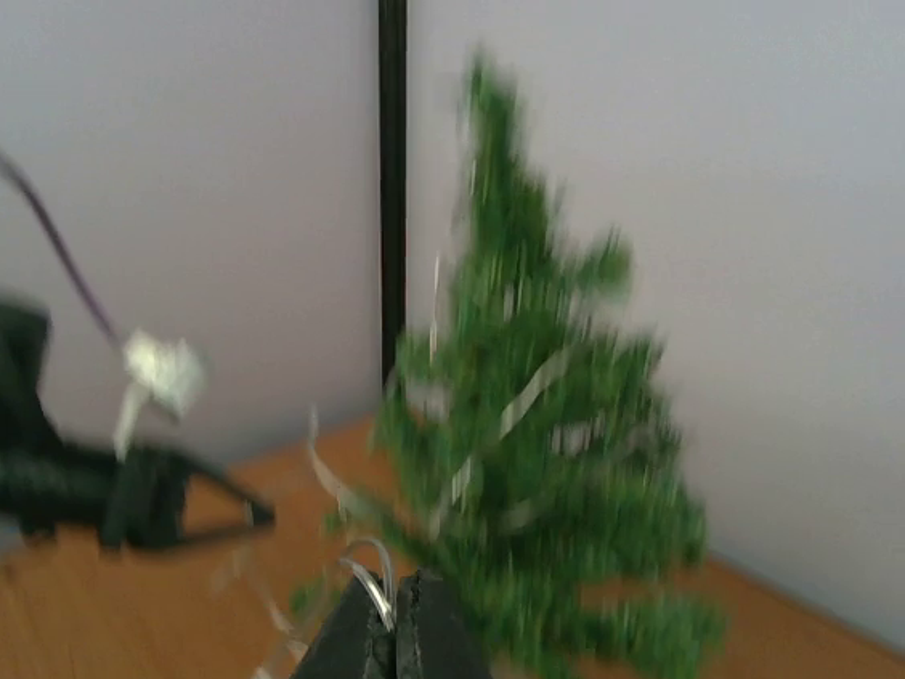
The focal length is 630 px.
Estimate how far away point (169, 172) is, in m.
0.744
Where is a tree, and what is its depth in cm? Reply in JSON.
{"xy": [546, 493], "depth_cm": 32.3}
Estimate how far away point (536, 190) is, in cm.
30.1
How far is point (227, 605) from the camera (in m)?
0.628
